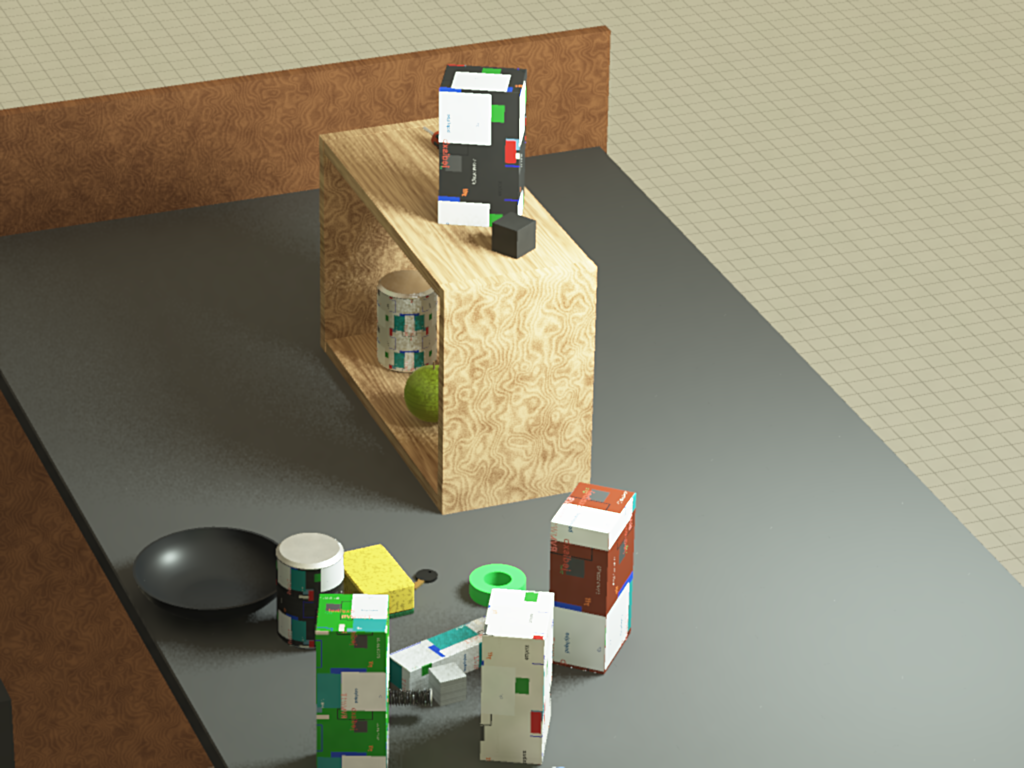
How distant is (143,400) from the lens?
4.674 metres

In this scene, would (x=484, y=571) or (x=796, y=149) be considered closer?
(x=484, y=571)

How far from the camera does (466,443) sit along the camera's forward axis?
4410mm

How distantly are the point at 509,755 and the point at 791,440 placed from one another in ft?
2.555

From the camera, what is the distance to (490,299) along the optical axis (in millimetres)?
4332

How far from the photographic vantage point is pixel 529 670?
3940 millimetres

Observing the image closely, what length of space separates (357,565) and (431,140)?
626 millimetres

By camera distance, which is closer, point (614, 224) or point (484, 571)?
point (484, 571)

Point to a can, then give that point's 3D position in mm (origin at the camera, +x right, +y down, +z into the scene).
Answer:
(303, 583), at (-227, 217, 4138)

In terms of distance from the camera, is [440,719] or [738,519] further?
[738,519]

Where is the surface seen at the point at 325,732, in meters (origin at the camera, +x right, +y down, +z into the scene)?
(-0.191, 0.358, 3.908)

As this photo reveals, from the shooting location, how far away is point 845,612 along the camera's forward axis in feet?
14.010

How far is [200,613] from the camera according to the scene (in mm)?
4177

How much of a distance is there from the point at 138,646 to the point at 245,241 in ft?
2.312

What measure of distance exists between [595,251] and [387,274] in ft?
1.448

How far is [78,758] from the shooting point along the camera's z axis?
18.030 ft

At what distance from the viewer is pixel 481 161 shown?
4.411m

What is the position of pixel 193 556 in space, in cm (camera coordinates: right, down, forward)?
(-36.1, 19.6, 431.8)
